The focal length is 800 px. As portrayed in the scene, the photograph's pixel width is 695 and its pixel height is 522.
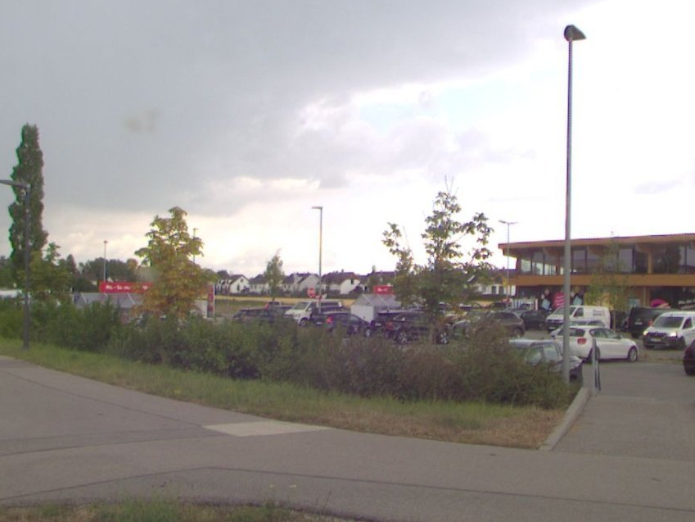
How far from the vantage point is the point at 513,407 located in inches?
426

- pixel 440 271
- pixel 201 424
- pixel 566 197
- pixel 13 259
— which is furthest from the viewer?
pixel 13 259

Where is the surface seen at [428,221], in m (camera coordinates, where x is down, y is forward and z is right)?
(-0.71, 15.39, 1.54)

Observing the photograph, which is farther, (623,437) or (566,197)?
(566,197)

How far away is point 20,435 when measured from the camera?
7.72m

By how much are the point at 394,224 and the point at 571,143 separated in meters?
4.99

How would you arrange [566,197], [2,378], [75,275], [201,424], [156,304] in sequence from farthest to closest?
[75,275] > [156,304] > [566,197] > [2,378] > [201,424]

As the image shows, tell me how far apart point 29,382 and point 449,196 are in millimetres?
8671

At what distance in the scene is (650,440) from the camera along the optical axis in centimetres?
863

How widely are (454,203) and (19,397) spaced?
8.92 meters

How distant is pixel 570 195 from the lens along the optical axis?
17954mm

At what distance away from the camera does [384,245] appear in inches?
631

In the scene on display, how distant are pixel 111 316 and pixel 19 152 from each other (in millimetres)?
55355

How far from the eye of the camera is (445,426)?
8821 millimetres

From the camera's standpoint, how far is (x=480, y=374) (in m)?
12.1

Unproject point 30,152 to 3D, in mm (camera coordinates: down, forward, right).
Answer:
(-10270, 79559, -31466)

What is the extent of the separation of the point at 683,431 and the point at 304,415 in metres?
4.54

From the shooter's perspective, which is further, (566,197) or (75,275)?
(75,275)

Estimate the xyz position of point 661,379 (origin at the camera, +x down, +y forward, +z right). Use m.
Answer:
(3.77, 26.75, 10.40)

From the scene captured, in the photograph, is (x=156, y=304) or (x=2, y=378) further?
(x=156, y=304)

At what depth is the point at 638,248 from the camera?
79709mm

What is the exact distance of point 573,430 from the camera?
366 inches

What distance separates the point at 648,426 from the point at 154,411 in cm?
612
